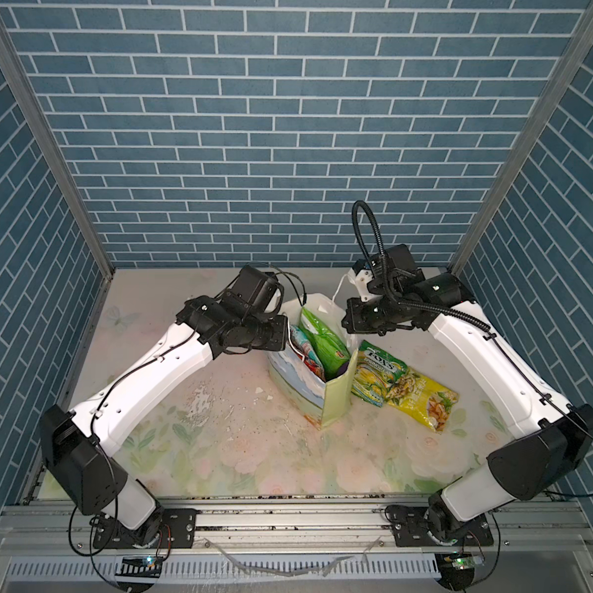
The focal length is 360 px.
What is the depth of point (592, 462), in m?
0.750
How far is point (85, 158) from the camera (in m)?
0.964
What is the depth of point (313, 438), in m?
0.881
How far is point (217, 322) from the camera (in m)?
0.506
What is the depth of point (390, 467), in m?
0.837
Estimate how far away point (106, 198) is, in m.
1.051
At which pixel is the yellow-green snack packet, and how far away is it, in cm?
(412, 393), 91.2 cm
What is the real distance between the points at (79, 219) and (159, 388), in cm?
82.6
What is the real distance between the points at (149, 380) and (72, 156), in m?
0.781
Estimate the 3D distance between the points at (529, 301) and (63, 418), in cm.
103.7
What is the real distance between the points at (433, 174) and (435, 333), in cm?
65.1
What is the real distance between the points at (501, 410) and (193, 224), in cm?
92.9
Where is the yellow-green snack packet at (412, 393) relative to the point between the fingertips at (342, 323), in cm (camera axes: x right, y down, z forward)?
20.1, 18.2, 12.4
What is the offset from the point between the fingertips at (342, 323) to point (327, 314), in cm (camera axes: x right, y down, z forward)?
-2.4, -1.7, 5.5
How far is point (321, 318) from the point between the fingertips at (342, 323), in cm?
8.5
